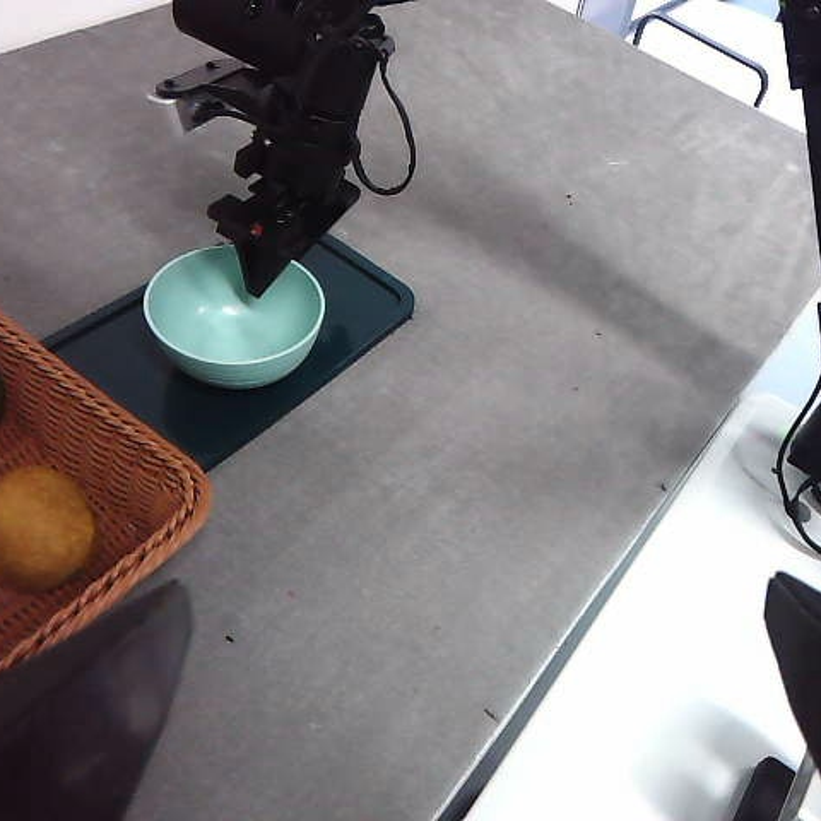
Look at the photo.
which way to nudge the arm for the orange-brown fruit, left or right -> left
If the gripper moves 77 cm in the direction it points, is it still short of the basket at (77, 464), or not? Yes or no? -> no
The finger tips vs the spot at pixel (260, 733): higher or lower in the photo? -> higher
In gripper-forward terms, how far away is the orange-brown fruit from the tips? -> 26.5 cm
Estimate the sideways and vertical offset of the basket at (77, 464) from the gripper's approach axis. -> 25.3 cm to the left, then 13.0 cm down
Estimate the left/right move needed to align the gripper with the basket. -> 25.3 cm to the left
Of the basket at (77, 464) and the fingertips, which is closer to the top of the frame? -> the basket at (77, 464)
